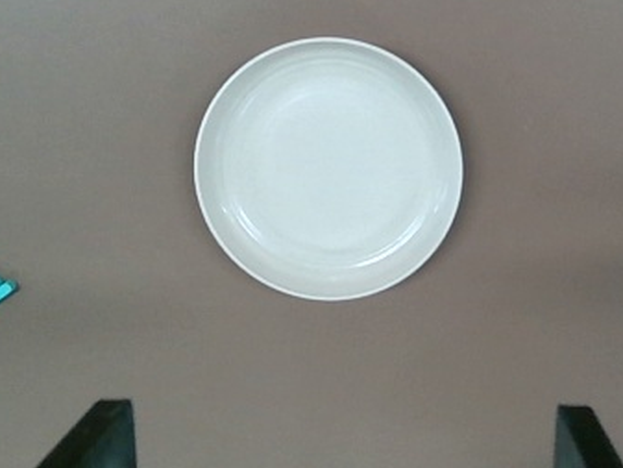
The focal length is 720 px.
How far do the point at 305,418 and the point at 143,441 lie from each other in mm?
140

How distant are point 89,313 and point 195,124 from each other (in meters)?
0.18

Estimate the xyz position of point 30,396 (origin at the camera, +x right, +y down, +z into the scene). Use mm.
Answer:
(-232, 134, 645)

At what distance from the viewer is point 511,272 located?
558 millimetres

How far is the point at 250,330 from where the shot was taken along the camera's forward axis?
1.972ft

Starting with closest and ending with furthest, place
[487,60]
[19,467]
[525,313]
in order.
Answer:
[487,60], [525,313], [19,467]

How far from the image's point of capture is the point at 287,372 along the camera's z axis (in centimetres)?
60.7

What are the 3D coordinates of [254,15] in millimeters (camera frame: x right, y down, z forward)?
(-42, -162, 527)

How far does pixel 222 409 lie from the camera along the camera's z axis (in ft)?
2.05

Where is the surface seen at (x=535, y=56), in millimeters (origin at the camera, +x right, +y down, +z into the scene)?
(166, -132, 508)

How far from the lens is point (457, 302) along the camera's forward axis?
0.57 meters

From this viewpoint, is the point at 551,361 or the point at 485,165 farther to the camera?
the point at 551,361

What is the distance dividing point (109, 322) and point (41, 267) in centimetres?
7.0

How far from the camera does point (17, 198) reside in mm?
594

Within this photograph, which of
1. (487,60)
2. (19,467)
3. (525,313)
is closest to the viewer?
(487,60)

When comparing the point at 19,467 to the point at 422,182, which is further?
the point at 19,467

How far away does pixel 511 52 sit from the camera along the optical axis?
510 mm

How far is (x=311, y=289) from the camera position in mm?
567

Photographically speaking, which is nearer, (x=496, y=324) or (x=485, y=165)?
(x=485, y=165)

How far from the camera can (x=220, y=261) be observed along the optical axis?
1.928ft

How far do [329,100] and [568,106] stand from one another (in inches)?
7.08

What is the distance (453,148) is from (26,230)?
344 millimetres

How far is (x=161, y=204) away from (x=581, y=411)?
476 mm
